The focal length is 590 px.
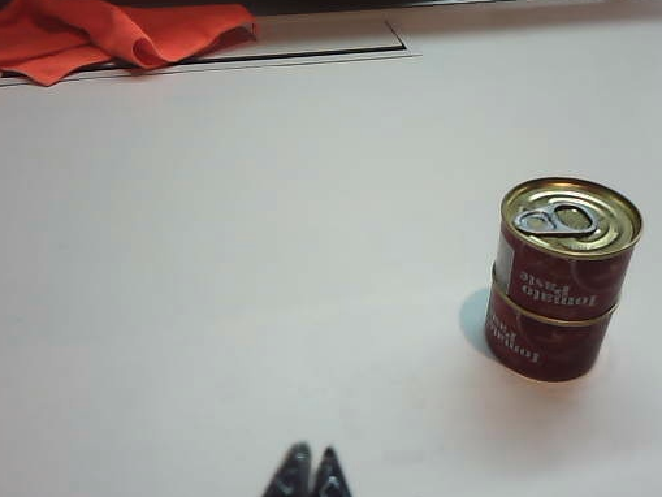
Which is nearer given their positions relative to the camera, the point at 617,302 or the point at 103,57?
the point at 617,302

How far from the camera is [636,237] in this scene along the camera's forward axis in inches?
8.51

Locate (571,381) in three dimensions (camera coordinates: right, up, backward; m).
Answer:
(0.107, -0.059, -0.258)

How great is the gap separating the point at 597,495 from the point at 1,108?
0.502 m

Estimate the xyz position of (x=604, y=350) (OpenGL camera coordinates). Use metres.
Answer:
(0.128, -0.048, -0.271)

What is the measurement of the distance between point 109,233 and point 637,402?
0.292 metres

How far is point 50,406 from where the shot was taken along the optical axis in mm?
261

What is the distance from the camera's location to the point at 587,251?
214 millimetres

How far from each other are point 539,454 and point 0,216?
0.331 metres

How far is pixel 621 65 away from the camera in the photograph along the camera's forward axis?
1.775ft

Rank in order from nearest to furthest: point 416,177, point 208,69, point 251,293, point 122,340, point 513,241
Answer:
point 513,241, point 122,340, point 251,293, point 416,177, point 208,69

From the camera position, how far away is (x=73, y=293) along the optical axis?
0.317 m

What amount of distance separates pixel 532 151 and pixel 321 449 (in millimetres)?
279

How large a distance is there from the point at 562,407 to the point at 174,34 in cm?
50.0

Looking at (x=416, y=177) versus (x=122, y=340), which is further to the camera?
(x=416, y=177)

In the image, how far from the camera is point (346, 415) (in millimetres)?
250

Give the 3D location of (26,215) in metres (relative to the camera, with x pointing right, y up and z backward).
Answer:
(-0.184, 0.020, -0.374)

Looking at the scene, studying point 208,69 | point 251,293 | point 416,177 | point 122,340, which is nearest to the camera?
point 122,340

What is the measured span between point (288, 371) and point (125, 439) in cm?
7.0

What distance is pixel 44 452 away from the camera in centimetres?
24.4

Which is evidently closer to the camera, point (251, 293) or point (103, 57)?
point (251, 293)

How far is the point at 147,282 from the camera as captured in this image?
1.055 ft

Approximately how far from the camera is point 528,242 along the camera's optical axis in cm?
22.0
